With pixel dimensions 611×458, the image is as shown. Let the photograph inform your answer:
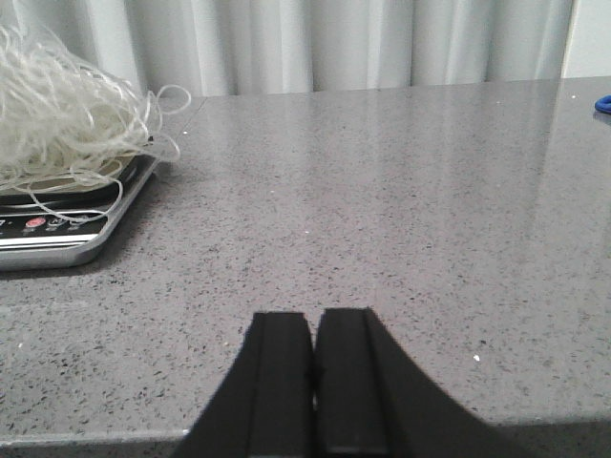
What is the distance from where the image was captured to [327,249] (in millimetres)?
320

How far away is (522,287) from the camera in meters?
0.275

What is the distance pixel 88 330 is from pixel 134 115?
0.672 feet

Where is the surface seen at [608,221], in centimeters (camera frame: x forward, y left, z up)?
(34.2, -22.0, -0.3)

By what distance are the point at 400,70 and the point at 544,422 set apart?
2.161 ft

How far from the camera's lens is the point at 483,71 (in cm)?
77.1

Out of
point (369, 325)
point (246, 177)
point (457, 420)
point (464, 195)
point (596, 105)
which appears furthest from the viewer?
point (596, 105)

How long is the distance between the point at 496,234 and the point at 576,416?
0.154m

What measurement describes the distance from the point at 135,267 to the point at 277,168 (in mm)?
193

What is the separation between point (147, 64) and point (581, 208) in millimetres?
660

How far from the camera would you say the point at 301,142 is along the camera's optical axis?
1.749ft

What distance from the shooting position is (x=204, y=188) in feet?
1.396

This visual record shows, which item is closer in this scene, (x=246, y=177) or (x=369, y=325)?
(x=369, y=325)

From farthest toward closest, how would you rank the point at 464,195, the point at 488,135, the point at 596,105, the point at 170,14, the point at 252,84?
the point at 252,84, the point at 170,14, the point at 596,105, the point at 488,135, the point at 464,195

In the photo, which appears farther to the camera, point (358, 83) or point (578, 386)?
point (358, 83)

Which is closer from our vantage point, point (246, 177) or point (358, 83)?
point (246, 177)

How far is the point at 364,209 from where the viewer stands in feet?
1.225

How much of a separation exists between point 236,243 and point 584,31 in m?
0.710

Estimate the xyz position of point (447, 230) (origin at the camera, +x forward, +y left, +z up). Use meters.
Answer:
(0.339, -0.104, -0.009)

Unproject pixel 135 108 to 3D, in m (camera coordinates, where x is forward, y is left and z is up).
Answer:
(0.403, 0.143, 0.093)

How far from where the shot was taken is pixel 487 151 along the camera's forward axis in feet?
1.575

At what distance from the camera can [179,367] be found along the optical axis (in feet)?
0.750

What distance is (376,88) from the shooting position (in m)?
0.775
